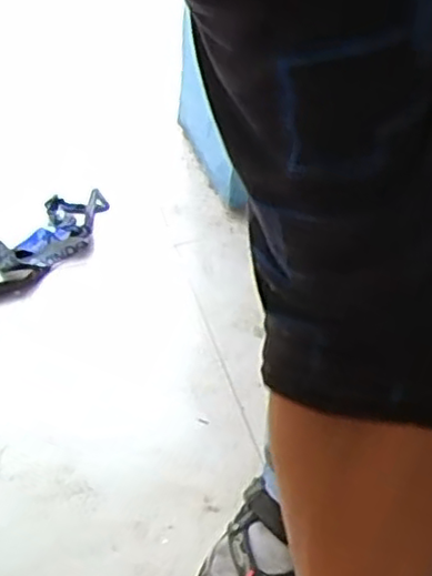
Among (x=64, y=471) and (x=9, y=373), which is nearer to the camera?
(x=64, y=471)

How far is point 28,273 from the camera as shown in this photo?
1214 mm

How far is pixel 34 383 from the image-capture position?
1.120m

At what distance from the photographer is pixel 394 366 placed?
0.991ft

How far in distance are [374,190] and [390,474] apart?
146mm

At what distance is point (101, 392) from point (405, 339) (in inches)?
37.14

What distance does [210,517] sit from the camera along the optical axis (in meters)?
0.937

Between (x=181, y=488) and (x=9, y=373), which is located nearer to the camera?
(x=181, y=488)

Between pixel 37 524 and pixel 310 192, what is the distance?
31.26 inches

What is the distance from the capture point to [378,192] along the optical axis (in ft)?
0.830

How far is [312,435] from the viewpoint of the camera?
0.340 m

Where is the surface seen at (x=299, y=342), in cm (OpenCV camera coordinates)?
(3.6, 2.4, 31.2)

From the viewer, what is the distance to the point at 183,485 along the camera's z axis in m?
0.976

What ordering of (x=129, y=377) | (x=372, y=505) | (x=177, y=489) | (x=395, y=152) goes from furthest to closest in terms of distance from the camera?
(x=129, y=377) → (x=177, y=489) → (x=372, y=505) → (x=395, y=152)

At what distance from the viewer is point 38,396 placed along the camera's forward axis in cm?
111.5

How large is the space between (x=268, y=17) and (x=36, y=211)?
1990mm

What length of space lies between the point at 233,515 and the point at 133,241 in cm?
59.6

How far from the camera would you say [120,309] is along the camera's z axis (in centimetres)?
128.9

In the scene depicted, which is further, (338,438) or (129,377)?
(129,377)

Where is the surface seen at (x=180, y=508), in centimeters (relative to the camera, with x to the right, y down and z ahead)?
(-4.7, 29.2, 95.1)

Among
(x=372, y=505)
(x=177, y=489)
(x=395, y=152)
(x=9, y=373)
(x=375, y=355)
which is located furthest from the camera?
(x=9, y=373)

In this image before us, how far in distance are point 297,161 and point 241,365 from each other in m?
0.849

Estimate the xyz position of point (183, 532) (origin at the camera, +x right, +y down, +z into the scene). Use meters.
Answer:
(-0.041, 0.315, 0.926)
